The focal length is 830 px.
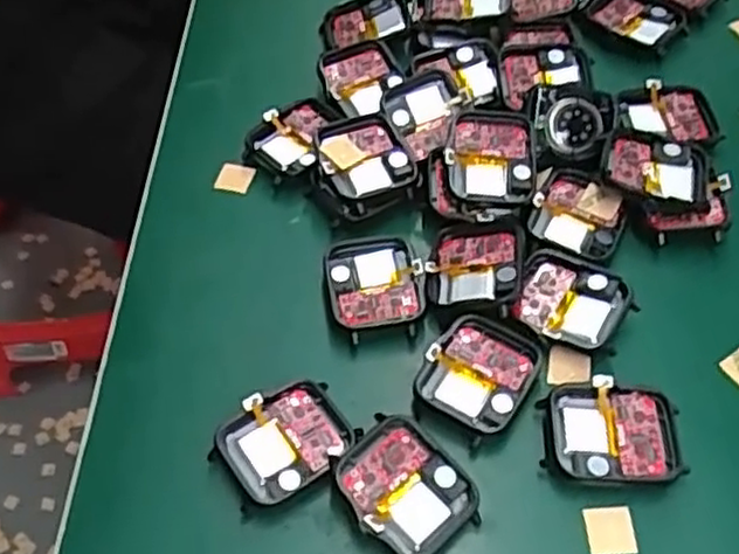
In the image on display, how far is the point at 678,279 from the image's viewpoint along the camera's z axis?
1.104 ft

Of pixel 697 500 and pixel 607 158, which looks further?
pixel 607 158

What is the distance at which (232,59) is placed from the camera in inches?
16.49

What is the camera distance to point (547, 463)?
0.287 metres

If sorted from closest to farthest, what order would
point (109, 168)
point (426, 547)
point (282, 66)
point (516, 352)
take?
1. point (426, 547)
2. point (516, 352)
3. point (282, 66)
4. point (109, 168)

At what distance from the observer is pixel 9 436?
107.2 centimetres

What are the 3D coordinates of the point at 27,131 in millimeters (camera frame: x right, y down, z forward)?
(-296, -126, 706)

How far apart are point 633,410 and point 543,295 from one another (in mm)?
57

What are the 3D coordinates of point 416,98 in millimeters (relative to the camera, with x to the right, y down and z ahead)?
(22, -81, 377)

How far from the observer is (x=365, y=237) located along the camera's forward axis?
339mm

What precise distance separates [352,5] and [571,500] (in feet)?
0.898

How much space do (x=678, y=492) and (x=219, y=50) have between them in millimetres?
298

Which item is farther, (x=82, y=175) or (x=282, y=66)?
(x=82, y=175)

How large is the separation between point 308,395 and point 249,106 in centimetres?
15.6

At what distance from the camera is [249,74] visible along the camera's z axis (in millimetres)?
409

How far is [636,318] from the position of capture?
0.320 metres

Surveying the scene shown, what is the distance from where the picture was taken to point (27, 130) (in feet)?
2.316

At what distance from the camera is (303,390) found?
30.1 cm

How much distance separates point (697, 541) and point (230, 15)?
0.334 meters

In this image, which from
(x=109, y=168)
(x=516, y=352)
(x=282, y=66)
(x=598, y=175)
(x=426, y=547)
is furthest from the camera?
(x=109, y=168)

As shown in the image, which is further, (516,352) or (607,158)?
(607,158)

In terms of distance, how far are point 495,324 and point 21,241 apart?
3.603ft

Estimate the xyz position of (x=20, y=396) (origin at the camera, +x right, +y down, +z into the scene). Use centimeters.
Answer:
(-47.4, 16.3, 110.8)
